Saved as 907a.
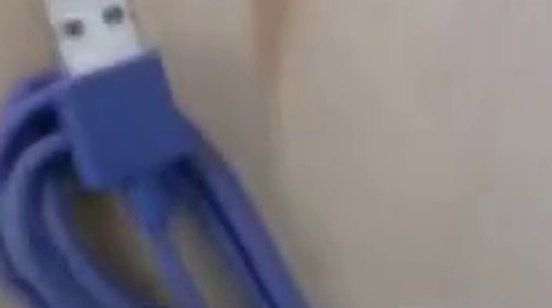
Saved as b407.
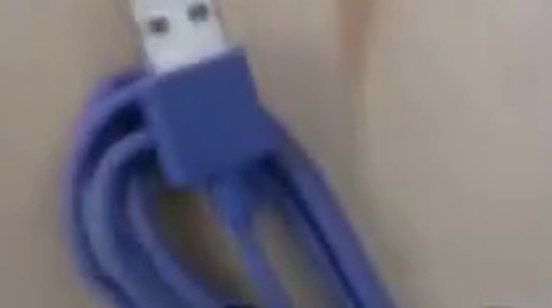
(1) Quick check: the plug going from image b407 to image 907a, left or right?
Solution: Left
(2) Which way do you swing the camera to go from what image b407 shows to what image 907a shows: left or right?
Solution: Right
